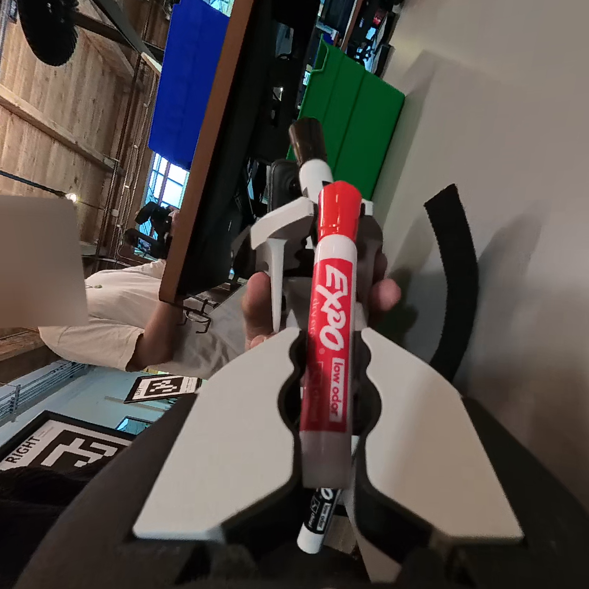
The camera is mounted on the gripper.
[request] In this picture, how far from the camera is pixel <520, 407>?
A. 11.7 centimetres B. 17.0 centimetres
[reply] A.
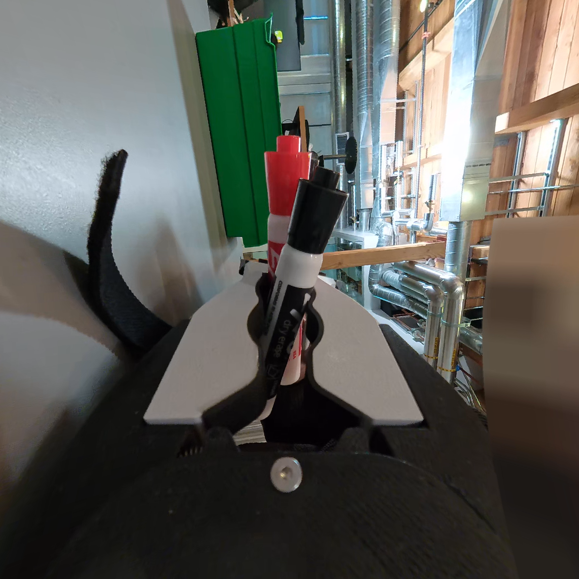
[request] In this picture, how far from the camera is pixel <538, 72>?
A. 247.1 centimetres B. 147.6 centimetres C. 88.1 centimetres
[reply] A.
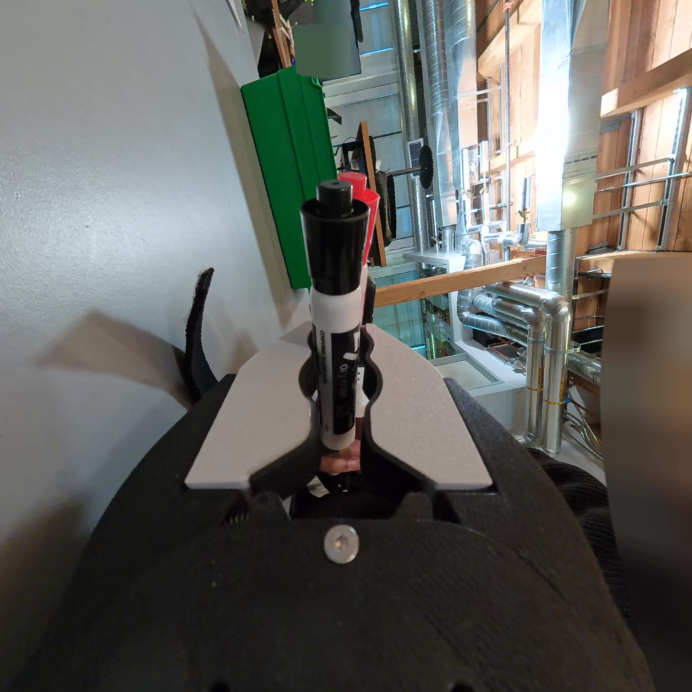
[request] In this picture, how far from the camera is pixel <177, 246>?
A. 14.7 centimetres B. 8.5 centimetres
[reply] A.
